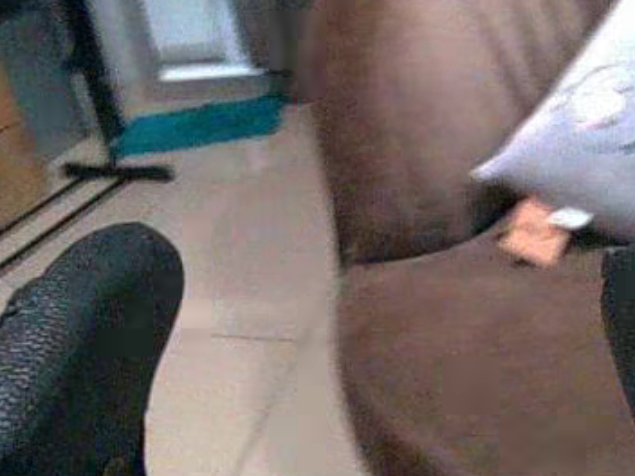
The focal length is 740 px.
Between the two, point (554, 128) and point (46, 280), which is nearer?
point (46, 280)

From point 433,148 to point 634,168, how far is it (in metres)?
0.18

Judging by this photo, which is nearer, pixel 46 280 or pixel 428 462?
pixel 46 280

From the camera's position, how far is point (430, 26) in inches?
26.73

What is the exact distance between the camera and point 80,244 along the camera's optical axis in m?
0.09

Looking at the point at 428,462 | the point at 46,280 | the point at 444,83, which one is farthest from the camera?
the point at 444,83

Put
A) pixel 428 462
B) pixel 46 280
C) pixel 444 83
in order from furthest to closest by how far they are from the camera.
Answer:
pixel 444 83
pixel 428 462
pixel 46 280

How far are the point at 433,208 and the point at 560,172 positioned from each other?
0.13 metres

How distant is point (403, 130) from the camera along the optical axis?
66.2 cm

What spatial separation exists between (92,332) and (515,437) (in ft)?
1.57

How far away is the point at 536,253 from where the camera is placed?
0.63 meters

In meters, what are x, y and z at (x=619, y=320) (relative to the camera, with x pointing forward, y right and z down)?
(0.096, 0.040, 0.011)

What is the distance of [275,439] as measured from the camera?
1.08 meters

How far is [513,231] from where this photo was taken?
637 millimetres

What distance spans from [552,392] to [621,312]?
0.45 m

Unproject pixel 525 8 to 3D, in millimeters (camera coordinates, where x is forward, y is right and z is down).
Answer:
(749, 218, -239)

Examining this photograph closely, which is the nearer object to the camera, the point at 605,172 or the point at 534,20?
the point at 605,172

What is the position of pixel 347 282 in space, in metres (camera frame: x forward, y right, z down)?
(0.750, 0.032, 0.045)

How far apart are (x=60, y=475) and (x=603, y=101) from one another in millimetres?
599

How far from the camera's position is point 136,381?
0.273 ft

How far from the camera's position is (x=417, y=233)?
70.6 centimetres

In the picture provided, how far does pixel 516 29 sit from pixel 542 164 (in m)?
0.20

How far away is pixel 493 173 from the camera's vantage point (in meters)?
0.65
